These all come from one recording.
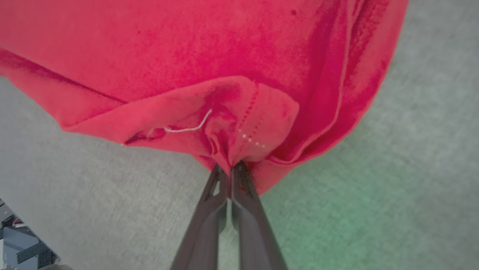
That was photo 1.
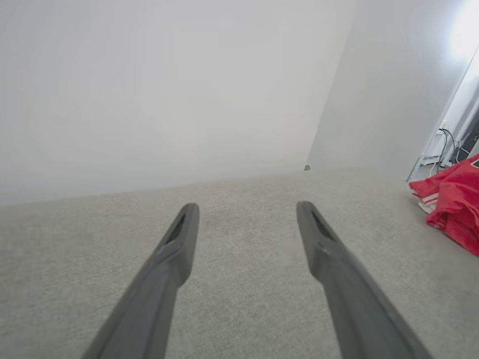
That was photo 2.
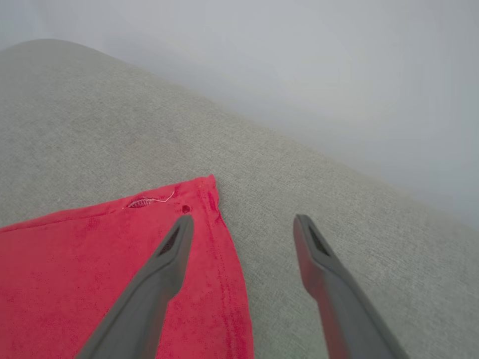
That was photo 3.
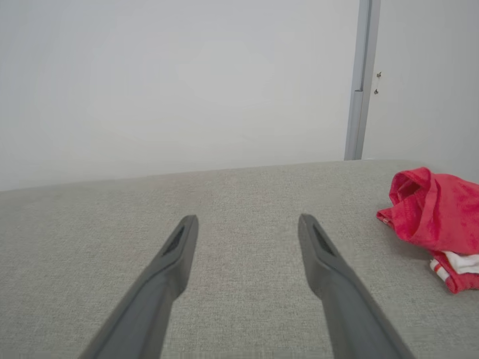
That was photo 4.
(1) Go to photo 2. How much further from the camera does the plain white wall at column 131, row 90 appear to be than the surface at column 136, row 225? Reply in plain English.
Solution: 0.160 m farther.
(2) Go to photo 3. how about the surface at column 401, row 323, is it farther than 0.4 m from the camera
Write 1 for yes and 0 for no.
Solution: 0
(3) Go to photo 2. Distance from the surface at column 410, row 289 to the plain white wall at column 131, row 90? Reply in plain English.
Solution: I'd say 0.477 m.
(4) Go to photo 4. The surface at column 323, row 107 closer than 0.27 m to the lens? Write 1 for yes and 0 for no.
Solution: 0
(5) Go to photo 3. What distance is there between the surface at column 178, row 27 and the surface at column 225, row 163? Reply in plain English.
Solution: The distance is about 0.340 m.
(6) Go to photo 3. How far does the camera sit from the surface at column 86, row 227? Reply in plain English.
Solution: Depth: 0.200 m.
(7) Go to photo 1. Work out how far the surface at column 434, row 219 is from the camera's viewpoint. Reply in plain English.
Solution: 0.091 m or so.
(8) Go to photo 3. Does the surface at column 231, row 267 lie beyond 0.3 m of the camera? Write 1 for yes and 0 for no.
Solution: 0
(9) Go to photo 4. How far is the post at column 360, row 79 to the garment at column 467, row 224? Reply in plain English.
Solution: Straight line: 0.484 m.
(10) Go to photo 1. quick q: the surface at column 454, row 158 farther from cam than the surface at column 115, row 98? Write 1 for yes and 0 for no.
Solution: 0
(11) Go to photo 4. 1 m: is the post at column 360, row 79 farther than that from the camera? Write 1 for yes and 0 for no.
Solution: 0
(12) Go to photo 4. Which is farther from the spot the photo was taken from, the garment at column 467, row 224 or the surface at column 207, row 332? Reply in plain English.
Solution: The garment at column 467, row 224, it's more distant.
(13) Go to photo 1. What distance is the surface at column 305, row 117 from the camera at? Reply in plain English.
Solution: I'd say 0.094 m.
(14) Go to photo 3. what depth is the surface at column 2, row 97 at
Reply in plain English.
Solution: Looks like 0.348 m.
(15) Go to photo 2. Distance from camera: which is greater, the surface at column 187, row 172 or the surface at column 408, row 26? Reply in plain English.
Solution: The surface at column 408, row 26 is more distant.
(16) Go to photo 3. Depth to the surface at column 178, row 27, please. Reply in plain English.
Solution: It's roughly 0.454 m from the lens.
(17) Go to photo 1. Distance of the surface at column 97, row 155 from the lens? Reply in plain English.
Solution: The camera is 0.127 m from the surface at column 97, row 155.
